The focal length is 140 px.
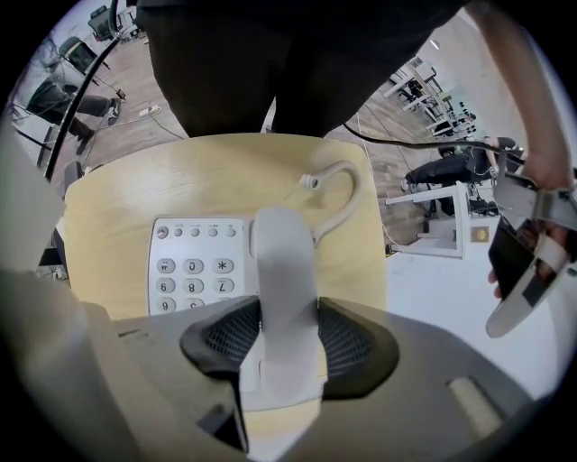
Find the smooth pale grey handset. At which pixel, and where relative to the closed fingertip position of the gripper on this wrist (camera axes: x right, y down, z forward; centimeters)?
[285, 262], offset (0.4, -2.6, 0.1)

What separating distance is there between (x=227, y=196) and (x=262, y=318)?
142mm

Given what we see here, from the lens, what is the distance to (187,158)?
14.5 cm

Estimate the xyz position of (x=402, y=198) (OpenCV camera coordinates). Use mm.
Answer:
(1031, -278, 1015)

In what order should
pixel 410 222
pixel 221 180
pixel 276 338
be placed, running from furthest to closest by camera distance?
pixel 410 222 > pixel 221 180 > pixel 276 338

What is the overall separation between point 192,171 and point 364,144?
1.537m

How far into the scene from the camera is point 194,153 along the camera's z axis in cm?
14.8

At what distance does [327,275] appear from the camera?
7.85 inches

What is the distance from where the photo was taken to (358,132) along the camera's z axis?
112.5 cm

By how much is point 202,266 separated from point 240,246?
0.140 feet

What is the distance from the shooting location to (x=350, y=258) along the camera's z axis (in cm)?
21.5

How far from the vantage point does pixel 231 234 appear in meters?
0.136

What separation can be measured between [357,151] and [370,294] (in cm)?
28.8

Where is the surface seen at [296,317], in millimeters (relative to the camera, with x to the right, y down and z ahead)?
(6, 75, 103)

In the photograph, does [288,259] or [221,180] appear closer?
[288,259]

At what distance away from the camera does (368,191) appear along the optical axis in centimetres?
23.7

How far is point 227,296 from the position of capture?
11.6cm

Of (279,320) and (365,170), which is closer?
(279,320)

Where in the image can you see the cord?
[358,194]
